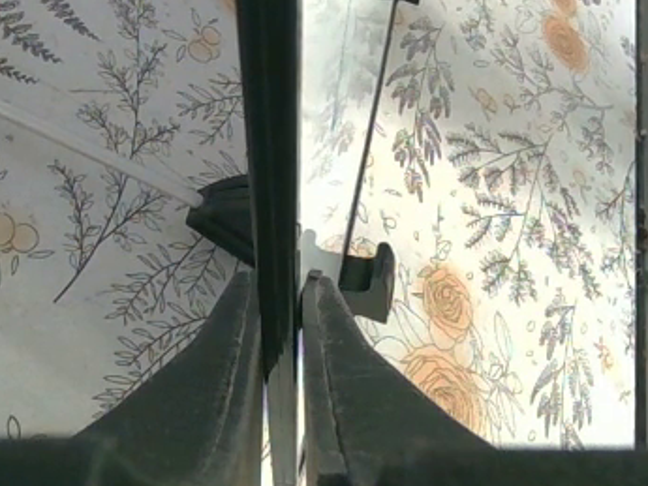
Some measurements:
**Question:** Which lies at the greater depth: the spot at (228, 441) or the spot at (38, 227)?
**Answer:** spot at (38, 227)

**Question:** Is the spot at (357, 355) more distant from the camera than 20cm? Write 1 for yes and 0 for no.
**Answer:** 0

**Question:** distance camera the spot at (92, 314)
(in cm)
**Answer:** 22.8

